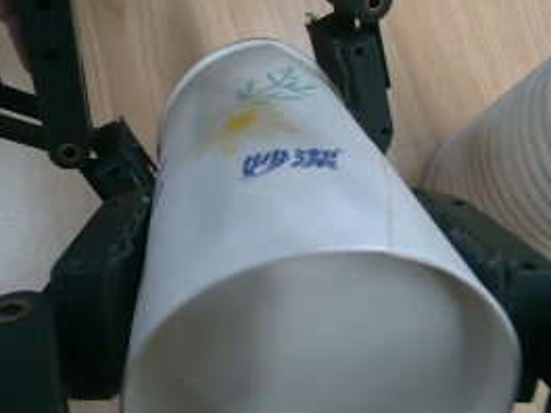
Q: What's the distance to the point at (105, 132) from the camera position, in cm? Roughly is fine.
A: 11 centimetres.
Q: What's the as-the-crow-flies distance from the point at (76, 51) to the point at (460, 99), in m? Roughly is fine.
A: 0.18 metres.
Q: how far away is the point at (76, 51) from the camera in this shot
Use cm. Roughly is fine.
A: 9 centimetres.
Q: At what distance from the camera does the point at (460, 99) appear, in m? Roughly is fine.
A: 0.22 metres.
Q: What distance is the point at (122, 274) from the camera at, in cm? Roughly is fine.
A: 7 centimetres.
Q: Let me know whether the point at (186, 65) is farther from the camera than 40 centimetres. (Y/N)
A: N.
